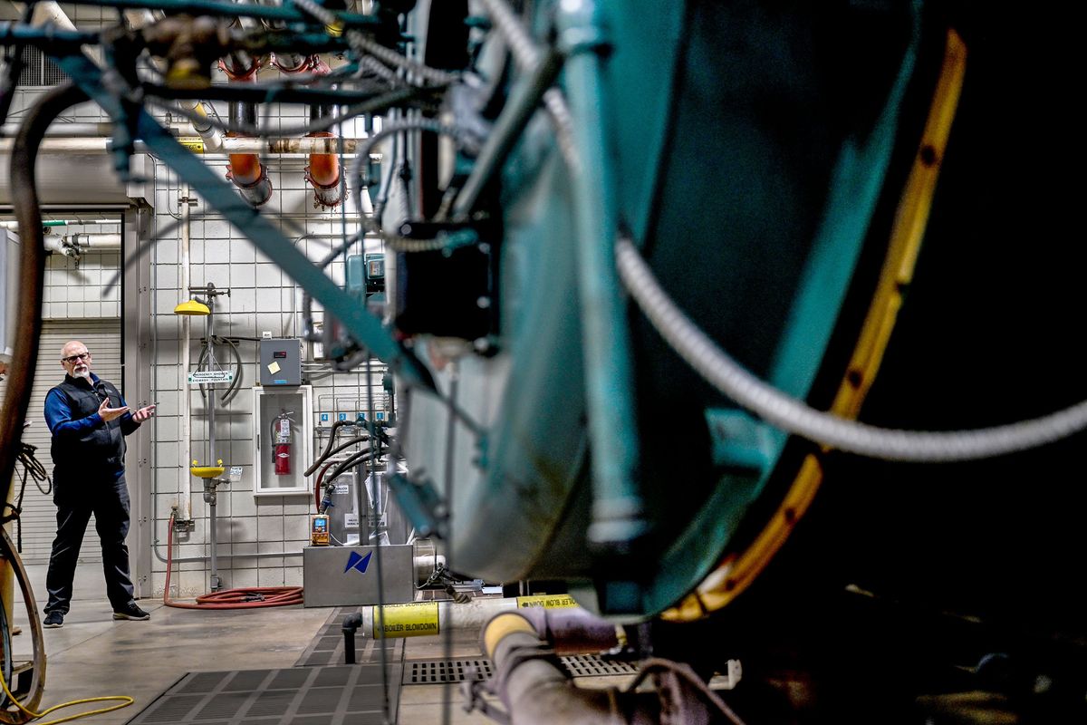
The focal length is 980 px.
[request] From this vantage point, how far off is the spot at pixel 879,215 in m? Roughly is fine.
[reply] 2.4 m.
[request] From this vantage point, how far off is the insulated pipe at pixel 485,610 in m? Roughly is fine.
[reply] 4.9 m.
[request] From this vantage point, how far off is the spot at pixel 1070,487 in m? Roughly is fine.
[reply] 2.6 m.
[request] From this vantage point, how far off is the yellow gasket ring at pixel 865,347 in m? Roughly is fine.
[reply] 2.4 m.
[request] From this vantage point, how far off is the teal painted pipe at pixel 255,228 in m? Roughly is fine.
[reply] 2.9 m.
[request] From this vantage point, how far off is the spot at pixel 564,519 in m? Roughly is fine.
[reply] 2.7 m.
[request] From where this photo was taken, how far away is the spot at pixel 381,329 in m? Roughly is fine.
[reply] 2.9 m.
